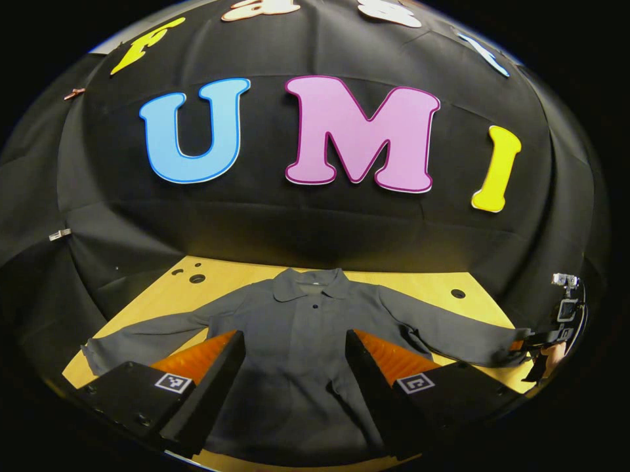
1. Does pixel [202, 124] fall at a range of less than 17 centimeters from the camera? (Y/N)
N
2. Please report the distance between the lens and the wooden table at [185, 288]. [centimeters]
52.0 centimeters
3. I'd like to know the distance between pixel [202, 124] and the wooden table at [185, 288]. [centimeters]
52.3 centimeters
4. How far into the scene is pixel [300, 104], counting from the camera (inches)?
14.4 inches
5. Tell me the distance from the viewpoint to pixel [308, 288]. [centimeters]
55.5 centimeters
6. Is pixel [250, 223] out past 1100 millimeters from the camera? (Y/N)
N
